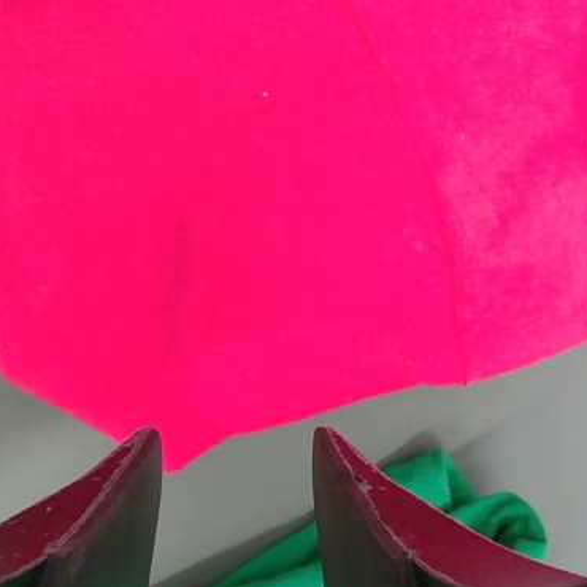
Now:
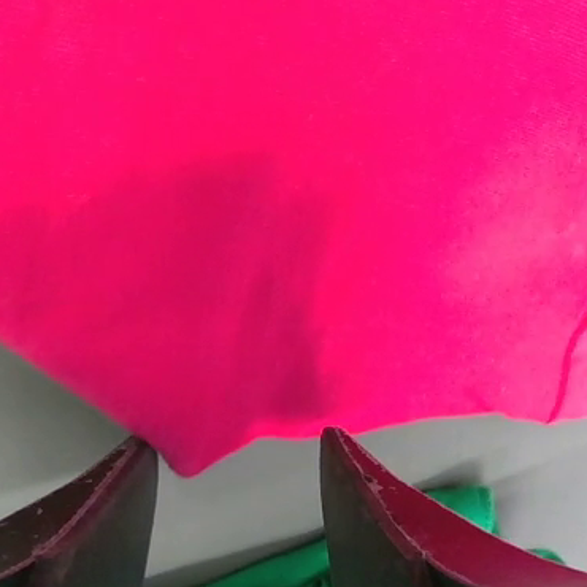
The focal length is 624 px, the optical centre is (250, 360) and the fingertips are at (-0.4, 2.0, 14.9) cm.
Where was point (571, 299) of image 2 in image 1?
[433, 283]
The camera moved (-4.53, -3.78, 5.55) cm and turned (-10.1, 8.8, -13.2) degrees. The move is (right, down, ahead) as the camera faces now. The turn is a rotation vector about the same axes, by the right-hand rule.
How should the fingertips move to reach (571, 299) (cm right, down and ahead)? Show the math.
Same point in image 1: (433, 283)
Lens distortion: small
Corrected for the turn = (433, 283) rotated by (10.1, -8.8, 13.2) degrees = (362, 207)
Shift in x = 362 − 571 = -209 px
Pixels from centre = 362 − 250 = 112 px
Depth = (focal length × move right − pixels from centre × move ahead) / shift = (624 × (-4.53) − 112 × 5.55) / (-209) = (-2826.72 − 621.6) / (-209) = -3448.32 / (-209) = 16.5 cm
Right of the camera = (x − centre x) × depth / focal length = (571 − 250) × 16.5 / 624 = 8.5 cm
Down from the camera = (y − centre y) × depth / focal length = (299 − 360) × 16.5 / 624 = -1.6 cm
From the fingertips = (right, down, depth) − fingertips = (8.5, -1.6, 16.5) − (-0.4, 2.0, 14.9) = (8.9, -3.6, 1.6) cm
Between the fingers? no
